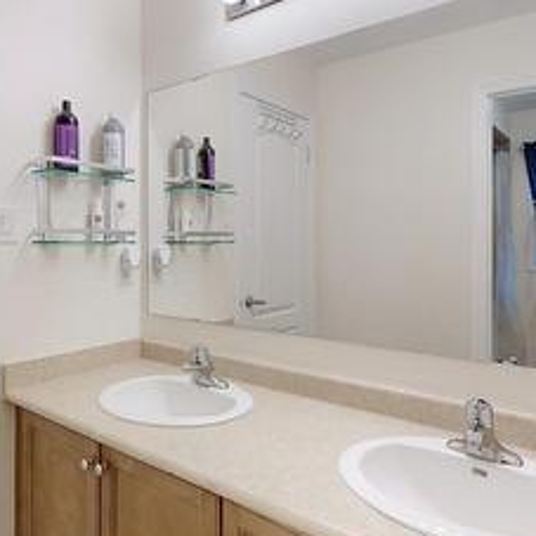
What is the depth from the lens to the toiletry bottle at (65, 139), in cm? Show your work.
Opposite edges: (65, 99), (65, 170)
Actual size across the line of sight ≈ 24.7 cm
Size in pixels = 170 - 99 = 71 px
Focal length ≈ 510 px
Depth = focal length · actual size / size in pixels = 510 · 24.7 / 71 = 177.4 cm
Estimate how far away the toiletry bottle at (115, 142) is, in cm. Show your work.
Opposite edges: (114, 116), (113, 169)
Actual size across the line of sight ≈ 19.5 cm
Size in pixels = √((114 - 113)² + (169 - 116)²) = 53 px
Depth = focal length · actual size / size in pixels = 510 · 19.5 / 53 = 187.6 cm
